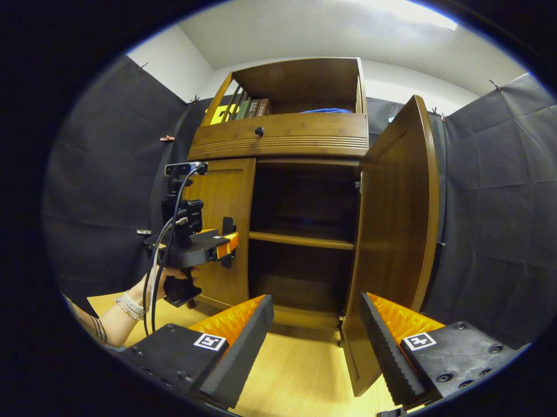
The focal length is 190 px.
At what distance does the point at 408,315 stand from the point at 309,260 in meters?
0.748

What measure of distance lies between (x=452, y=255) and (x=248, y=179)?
1.086m

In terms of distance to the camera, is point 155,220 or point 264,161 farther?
point 155,220

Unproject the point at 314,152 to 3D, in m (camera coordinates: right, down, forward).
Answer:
(0.081, -0.155, 0.422)

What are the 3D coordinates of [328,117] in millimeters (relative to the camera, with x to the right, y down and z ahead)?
(119, -277, 426)

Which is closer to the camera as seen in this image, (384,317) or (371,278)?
(384,317)

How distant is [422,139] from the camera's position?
0.121 meters

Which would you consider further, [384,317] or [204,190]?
[204,190]

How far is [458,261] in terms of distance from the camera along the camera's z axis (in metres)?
0.592

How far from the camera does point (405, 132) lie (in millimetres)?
158

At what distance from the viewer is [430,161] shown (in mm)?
114

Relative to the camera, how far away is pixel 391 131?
7.91 inches

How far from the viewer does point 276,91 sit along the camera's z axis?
31.16 inches

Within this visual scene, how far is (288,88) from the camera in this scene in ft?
2.477

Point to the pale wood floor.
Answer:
[303,376]

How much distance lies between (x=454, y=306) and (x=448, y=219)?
1.916 feet

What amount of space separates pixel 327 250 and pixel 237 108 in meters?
0.896

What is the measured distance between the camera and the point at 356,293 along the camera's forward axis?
1.096 ft
